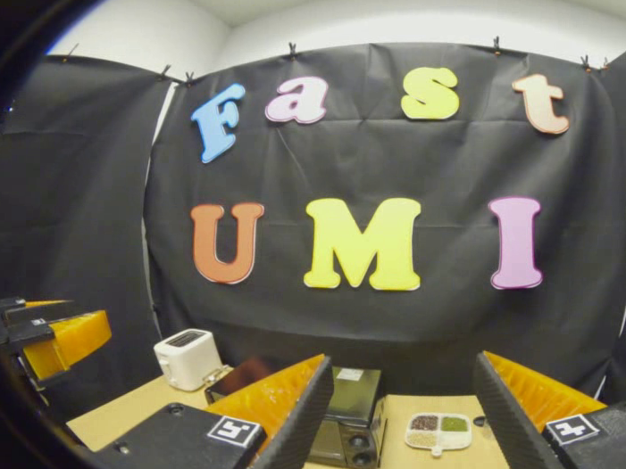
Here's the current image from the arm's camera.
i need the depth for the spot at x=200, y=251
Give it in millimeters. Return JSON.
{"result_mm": 983}
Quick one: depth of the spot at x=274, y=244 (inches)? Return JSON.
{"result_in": 34.3}
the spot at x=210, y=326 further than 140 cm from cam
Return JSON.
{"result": false}
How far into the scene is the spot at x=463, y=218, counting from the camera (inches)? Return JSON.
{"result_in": 26.9}
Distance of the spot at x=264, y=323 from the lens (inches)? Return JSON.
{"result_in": 34.4}
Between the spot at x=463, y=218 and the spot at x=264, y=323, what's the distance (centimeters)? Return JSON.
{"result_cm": 69.3}
